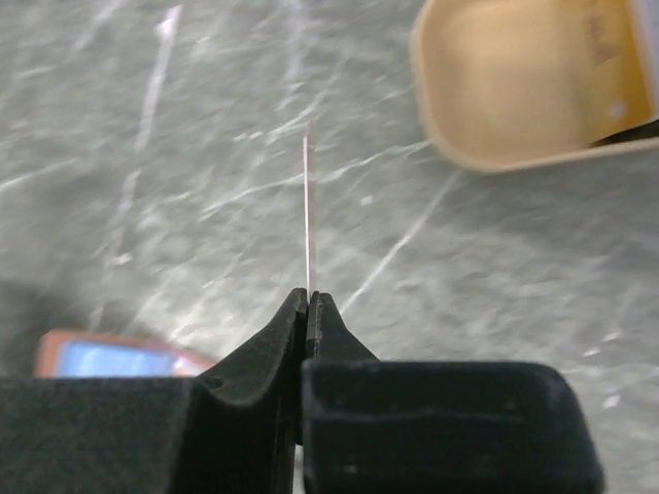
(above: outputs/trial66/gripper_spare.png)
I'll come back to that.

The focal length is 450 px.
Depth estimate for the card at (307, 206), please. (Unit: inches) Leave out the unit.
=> 11
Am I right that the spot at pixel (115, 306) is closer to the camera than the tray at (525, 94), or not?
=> no
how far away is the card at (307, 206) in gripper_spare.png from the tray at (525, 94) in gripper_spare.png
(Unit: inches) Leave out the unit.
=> 6
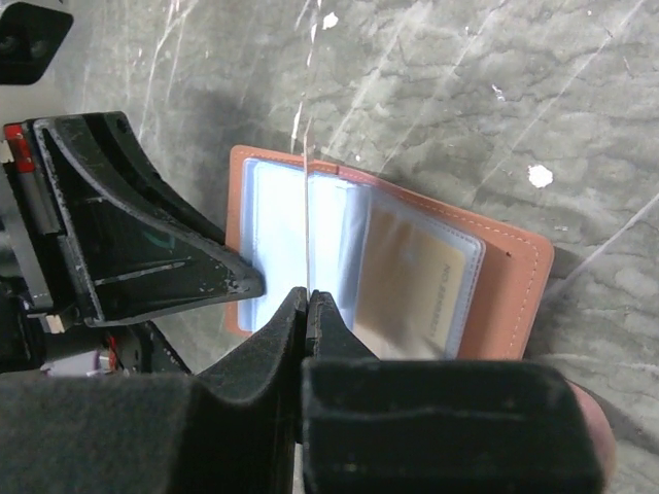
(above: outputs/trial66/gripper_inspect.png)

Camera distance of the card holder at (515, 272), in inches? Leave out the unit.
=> 5
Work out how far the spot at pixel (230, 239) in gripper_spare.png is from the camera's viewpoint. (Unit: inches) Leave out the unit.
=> 12
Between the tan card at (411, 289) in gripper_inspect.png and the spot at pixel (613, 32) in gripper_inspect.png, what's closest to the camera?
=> spot at pixel (613, 32) in gripper_inspect.png
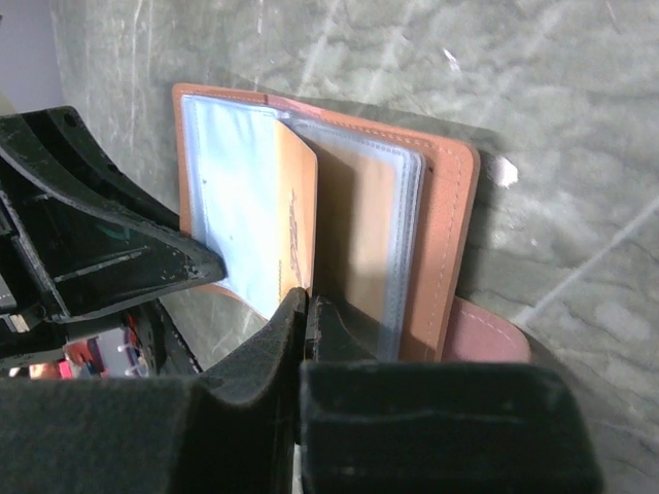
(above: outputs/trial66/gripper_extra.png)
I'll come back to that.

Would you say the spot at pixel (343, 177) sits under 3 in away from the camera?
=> no
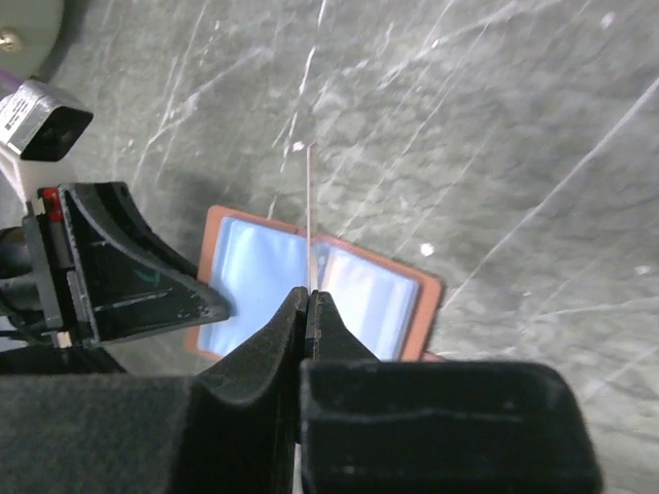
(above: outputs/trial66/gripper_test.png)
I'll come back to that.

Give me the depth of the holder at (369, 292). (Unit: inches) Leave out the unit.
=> 10
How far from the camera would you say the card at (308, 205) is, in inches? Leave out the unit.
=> 12
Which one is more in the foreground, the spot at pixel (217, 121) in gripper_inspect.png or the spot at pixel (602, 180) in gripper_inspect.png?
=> spot at pixel (602, 180) in gripper_inspect.png
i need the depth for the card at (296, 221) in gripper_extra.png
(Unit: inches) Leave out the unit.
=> 6
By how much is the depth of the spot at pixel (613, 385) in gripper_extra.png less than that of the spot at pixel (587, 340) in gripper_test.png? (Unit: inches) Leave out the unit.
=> 4
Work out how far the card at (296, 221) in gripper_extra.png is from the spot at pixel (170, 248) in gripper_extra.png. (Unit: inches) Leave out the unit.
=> 4
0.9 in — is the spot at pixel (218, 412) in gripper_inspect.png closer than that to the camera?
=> no
